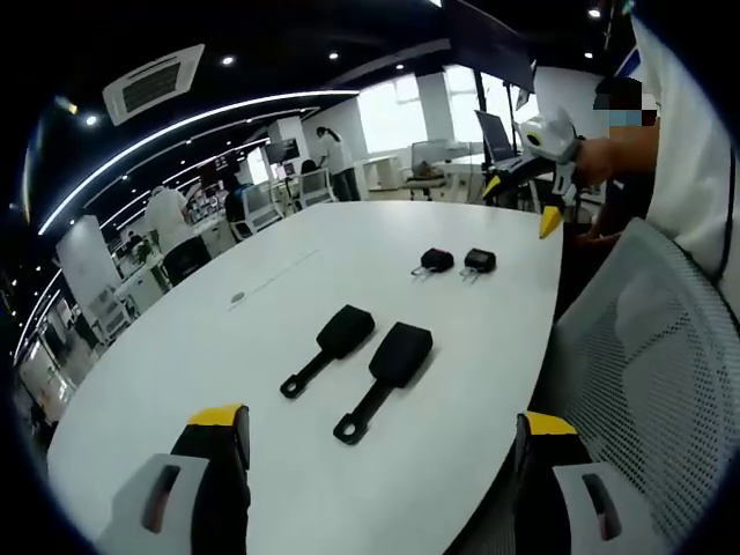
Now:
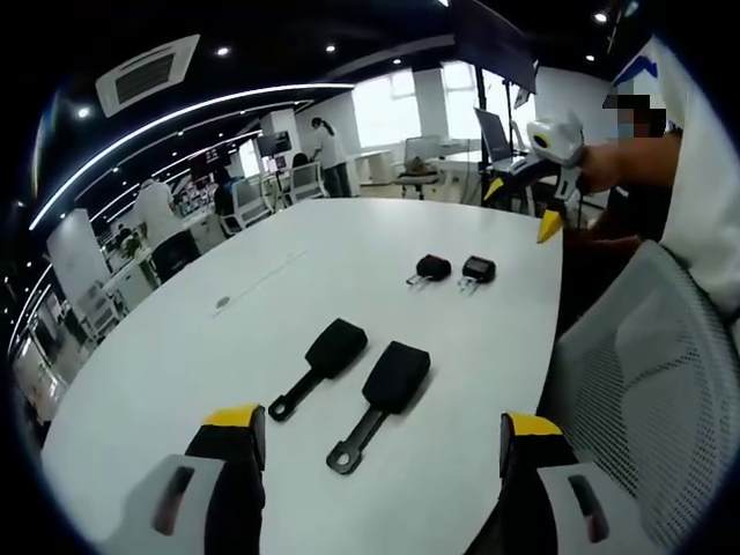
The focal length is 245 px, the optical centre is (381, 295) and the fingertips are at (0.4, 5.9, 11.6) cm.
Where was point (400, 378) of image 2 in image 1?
[404, 356]
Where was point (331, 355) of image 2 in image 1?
[340, 338]
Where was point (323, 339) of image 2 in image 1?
[332, 324]
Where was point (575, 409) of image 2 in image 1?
[573, 384]
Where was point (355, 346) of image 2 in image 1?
[363, 329]
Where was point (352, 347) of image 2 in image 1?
[359, 330]
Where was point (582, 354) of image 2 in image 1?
[578, 335]
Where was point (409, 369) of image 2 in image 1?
[413, 347]
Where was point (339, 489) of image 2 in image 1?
[344, 458]
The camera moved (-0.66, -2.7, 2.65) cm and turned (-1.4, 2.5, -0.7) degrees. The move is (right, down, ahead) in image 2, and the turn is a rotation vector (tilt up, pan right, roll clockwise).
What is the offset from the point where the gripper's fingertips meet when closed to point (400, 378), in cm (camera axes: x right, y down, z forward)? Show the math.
In image 1: (404, 356)
Lens distortion: too large to triangulate
Estimated depth ≈ 24.5 cm
Right of the camera ≈ 1.9 cm
Down from the camera ≈ 8.7 cm
From the fingertips = (right, down, depth) − fingertips = (1.9, 8.7, 24.5) − (0.4, 5.9, 11.6) = (1.5, 2.8, 12.9) cm
Between the fingers? no
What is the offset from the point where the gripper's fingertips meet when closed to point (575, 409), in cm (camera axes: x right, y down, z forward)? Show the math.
In image 1: (573, 384)
Lens distortion: too large to triangulate
Estimated depth ≈ 17.6 cm
Right of the camera ≈ 20.3 cm
Down from the camera ≈ 12.0 cm
From the fingertips = (right, down, depth) − fingertips = (20.3, 12.0, 17.6) − (0.4, 5.9, 11.6) = (19.9, 6.1, 6.0) cm
Between the fingers? no
